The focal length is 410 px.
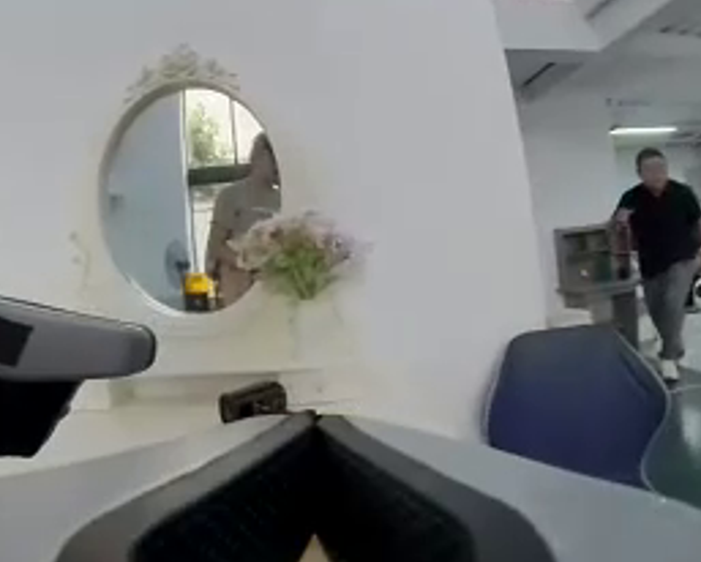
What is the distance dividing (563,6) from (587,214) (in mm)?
2062

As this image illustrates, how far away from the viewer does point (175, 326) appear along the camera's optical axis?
919mm

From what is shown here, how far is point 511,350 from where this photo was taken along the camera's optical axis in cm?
99.3

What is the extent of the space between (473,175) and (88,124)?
99.8cm

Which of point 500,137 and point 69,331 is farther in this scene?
point 500,137

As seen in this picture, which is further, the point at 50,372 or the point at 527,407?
the point at 527,407

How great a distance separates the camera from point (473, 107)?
1.00 metres

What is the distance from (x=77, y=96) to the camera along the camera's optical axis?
86.7cm

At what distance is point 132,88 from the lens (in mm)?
855

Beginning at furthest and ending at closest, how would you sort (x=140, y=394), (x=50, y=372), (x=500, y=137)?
1. (x=500, y=137)
2. (x=140, y=394)
3. (x=50, y=372)

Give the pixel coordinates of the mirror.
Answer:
[186, 197]

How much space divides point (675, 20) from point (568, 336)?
2.92 m

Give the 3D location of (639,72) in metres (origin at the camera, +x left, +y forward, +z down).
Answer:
(-2.651, 3.032, -1.777)

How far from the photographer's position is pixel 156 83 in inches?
33.71

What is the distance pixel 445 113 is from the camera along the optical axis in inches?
38.80

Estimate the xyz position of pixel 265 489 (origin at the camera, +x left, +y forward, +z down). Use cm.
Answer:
(1.8, 8.6, 4.6)

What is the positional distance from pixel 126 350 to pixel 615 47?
366.9 centimetres

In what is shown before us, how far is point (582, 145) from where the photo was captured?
380.2 centimetres
